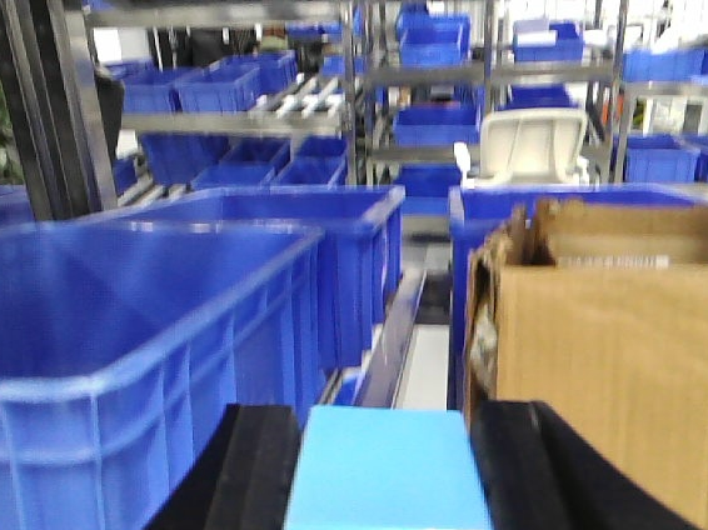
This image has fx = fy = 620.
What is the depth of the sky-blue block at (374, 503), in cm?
8.9
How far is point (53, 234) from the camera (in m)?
0.660
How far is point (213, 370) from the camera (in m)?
0.348
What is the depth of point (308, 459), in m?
0.096
